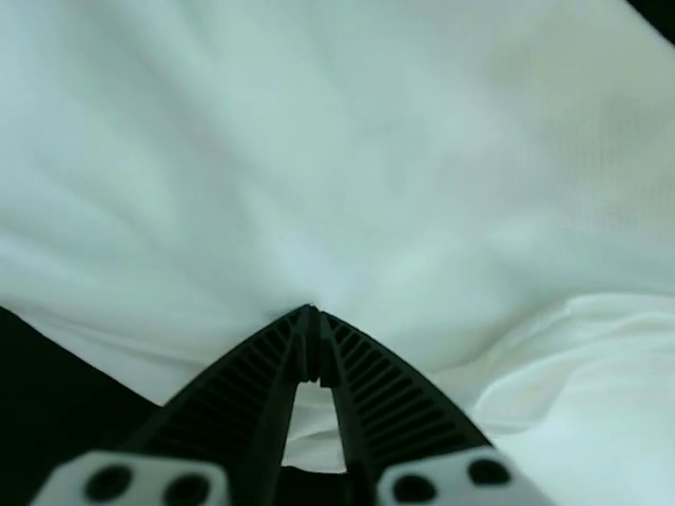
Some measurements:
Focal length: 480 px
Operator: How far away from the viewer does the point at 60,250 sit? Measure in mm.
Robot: about 132 millimeters
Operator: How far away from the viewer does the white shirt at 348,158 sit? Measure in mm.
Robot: about 126 millimeters
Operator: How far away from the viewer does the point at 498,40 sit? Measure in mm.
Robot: about 111 millimeters
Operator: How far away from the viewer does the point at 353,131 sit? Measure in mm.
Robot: about 123 millimeters
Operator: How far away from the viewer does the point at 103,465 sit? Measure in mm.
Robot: about 76 millimeters
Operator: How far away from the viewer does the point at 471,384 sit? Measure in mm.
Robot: about 144 millimeters
